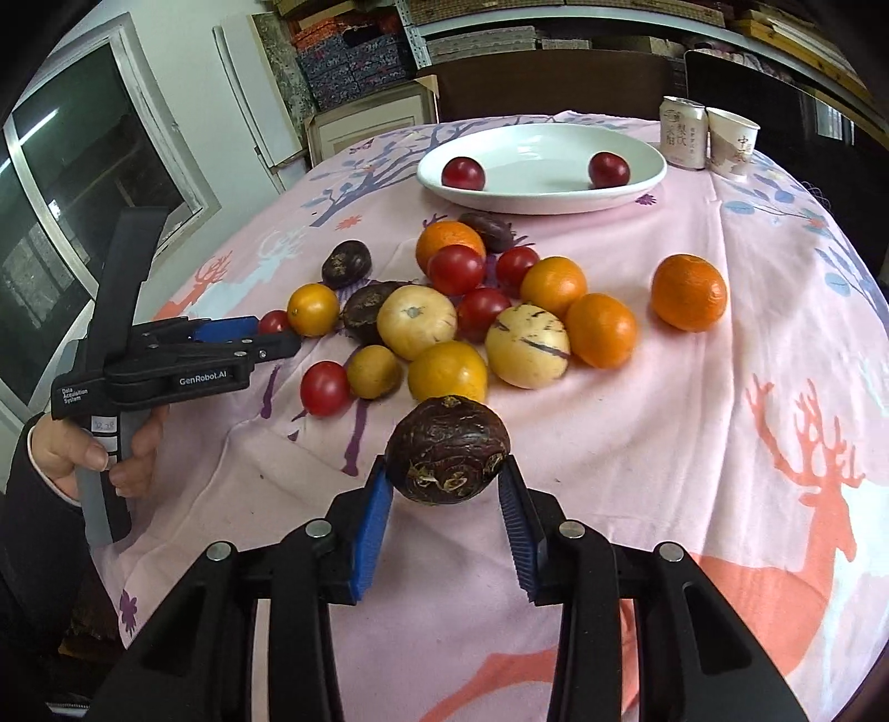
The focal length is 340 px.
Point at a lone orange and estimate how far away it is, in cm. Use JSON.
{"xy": [688, 291], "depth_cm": 13.8}
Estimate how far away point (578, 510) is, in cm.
12.3
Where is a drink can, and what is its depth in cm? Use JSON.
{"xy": [683, 139], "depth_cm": 25.1}
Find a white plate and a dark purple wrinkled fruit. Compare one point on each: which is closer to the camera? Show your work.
White plate: at (541, 171), depth ≈ 30.2 cm
Dark purple wrinkled fruit: at (448, 456), depth ≈ 10.3 cm
Comparison: 10.3 < 30.2
Closer to the camera: dark purple wrinkled fruit
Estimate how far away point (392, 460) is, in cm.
10.9
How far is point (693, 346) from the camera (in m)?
0.151
